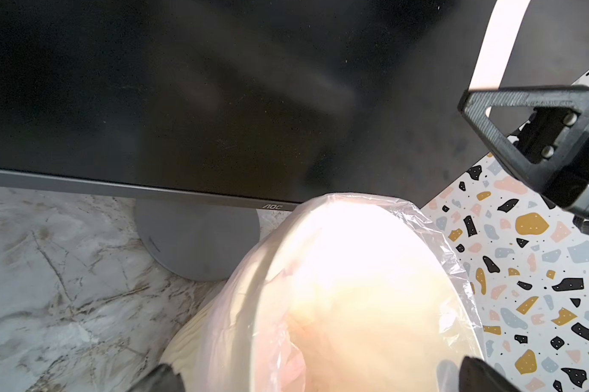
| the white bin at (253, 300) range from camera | 15.4 cm |
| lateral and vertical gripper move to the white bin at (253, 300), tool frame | 3.7 cm to the left, 2.2 cm down |
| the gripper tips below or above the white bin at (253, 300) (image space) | below |
